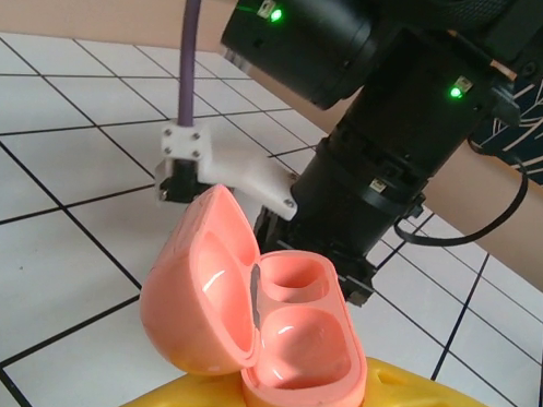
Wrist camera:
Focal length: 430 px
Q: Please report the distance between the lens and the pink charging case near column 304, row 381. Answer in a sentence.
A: The camera is separated from the pink charging case near column 304, row 381 by 74 mm.
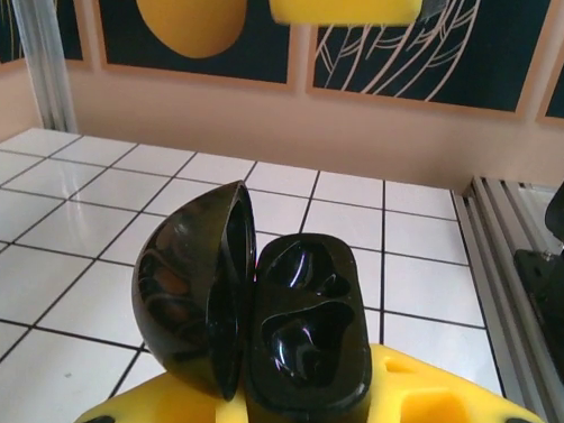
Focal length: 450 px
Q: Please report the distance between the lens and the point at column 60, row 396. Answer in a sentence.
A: The camera is separated from the point at column 60, row 396 by 333 mm.
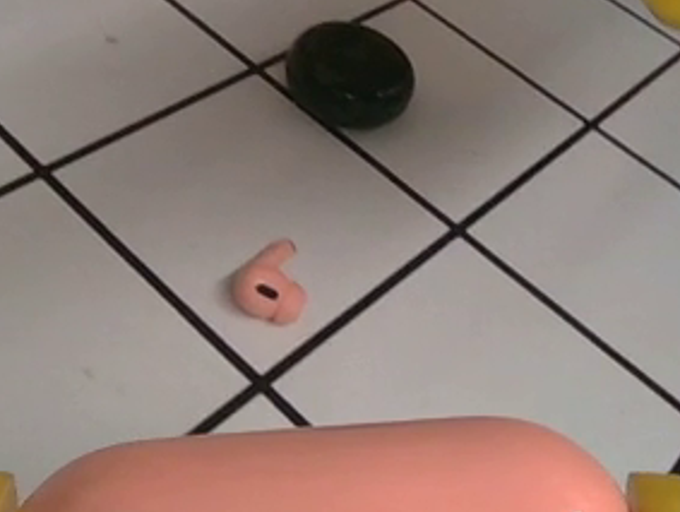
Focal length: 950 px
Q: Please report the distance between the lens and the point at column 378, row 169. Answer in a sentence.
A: The camera is separated from the point at column 378, row 169 by 343 mm.
